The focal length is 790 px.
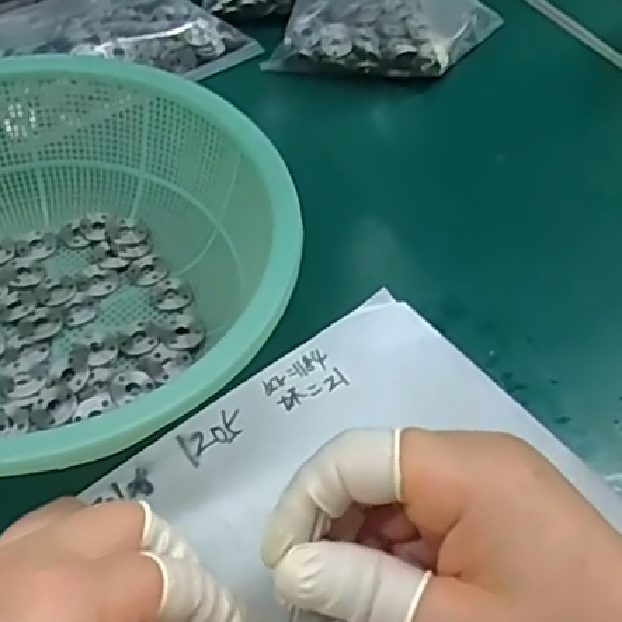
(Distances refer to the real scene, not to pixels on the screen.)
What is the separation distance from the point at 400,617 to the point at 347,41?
0.316 metres

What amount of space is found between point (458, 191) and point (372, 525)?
0.206m

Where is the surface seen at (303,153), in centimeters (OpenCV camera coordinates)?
(-0.4, -8.2, 40.7)

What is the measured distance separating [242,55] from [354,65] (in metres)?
0.064

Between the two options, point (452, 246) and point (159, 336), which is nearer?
point (159, 336)

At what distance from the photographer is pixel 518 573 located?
0.644 ft

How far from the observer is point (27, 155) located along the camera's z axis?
34.4 cm

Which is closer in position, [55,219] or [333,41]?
[55,219]

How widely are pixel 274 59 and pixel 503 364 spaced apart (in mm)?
222

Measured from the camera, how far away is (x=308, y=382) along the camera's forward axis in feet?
1.012

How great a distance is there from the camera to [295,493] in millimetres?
218

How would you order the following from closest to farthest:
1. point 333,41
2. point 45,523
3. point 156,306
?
point 45,523, point 156,306, point 333,41

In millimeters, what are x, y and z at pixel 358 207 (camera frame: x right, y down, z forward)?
(23, -51, 388)

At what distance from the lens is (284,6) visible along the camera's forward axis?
1.492 feet

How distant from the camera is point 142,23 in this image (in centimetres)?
43.1

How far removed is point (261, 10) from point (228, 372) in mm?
284

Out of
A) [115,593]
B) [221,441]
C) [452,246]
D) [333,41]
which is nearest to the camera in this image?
[115,593]

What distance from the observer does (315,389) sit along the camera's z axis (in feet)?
1.007

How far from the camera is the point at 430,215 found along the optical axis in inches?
15.20

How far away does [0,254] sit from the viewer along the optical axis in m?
0.334

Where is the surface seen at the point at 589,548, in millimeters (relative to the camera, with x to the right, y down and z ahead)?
(69, 59, 197)

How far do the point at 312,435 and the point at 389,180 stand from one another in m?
0.162
